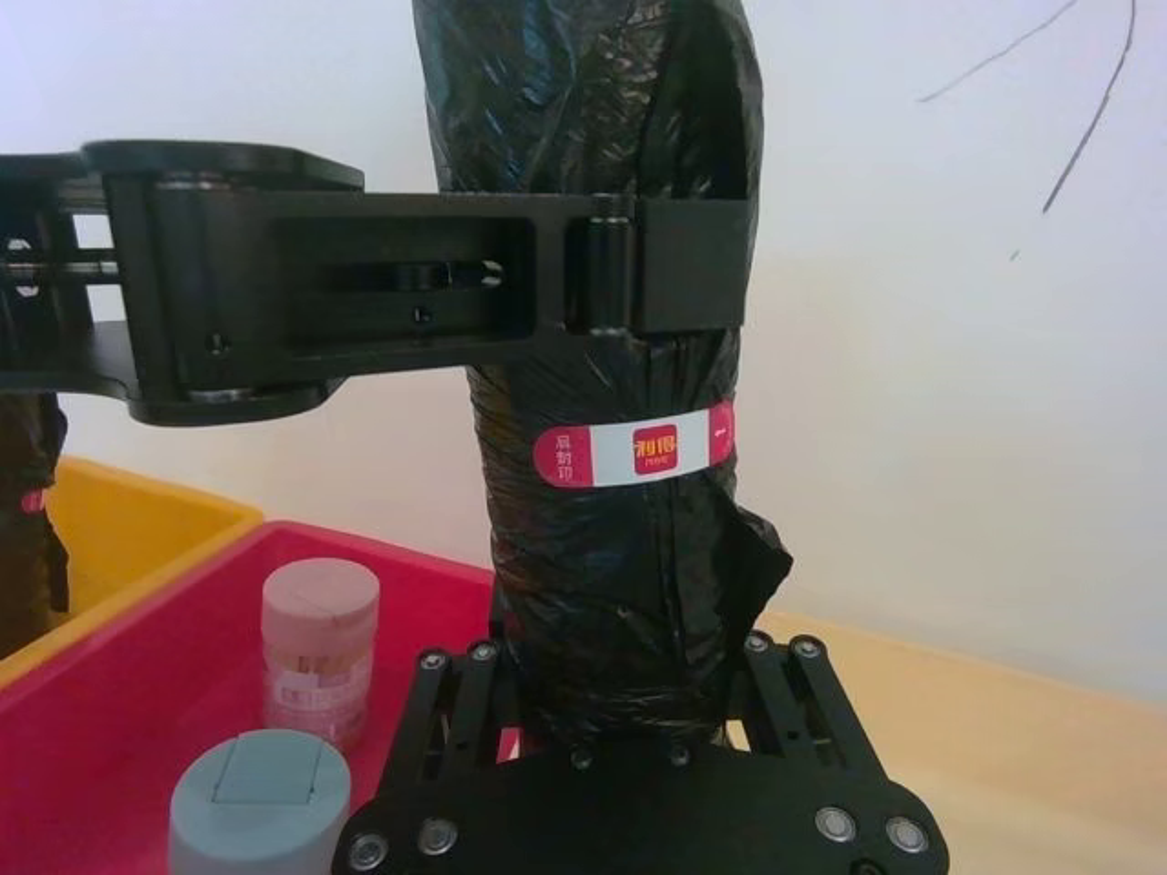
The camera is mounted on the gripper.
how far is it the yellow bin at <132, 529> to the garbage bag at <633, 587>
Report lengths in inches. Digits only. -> 15.7
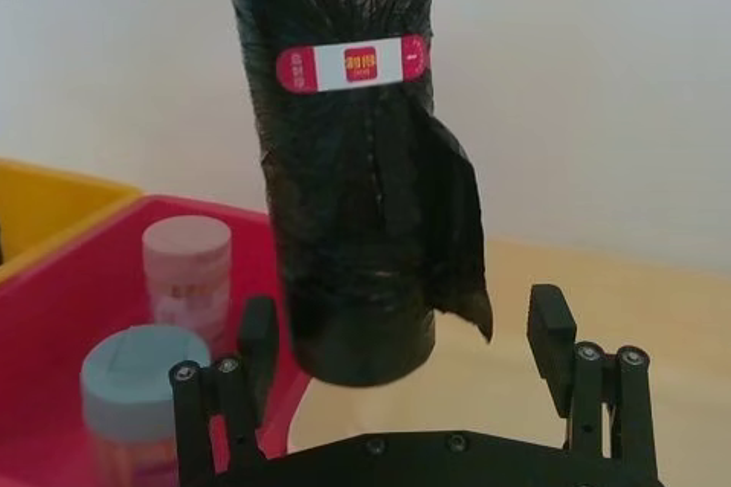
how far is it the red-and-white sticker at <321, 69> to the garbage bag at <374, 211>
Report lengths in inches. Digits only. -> 1.4
